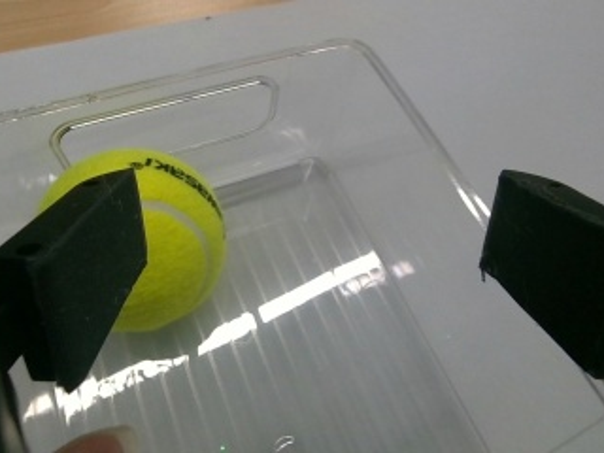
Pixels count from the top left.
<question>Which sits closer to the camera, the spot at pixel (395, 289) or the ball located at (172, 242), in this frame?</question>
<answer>The ball located at (172, 242) is nearer.</answer>
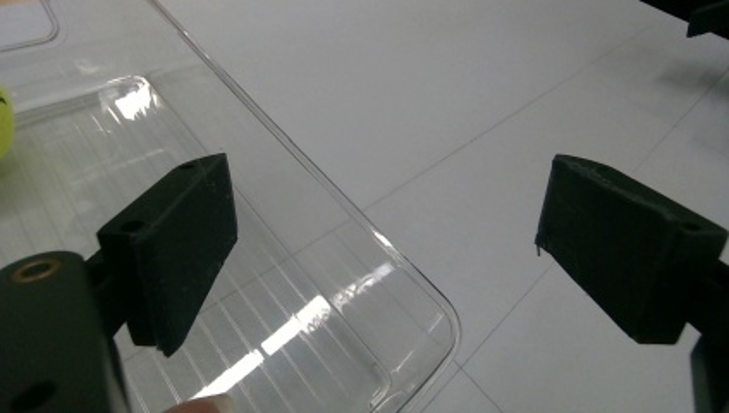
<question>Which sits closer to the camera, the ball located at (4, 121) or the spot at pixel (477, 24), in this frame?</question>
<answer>The ball located at (4, 121) is nearer.</answer>
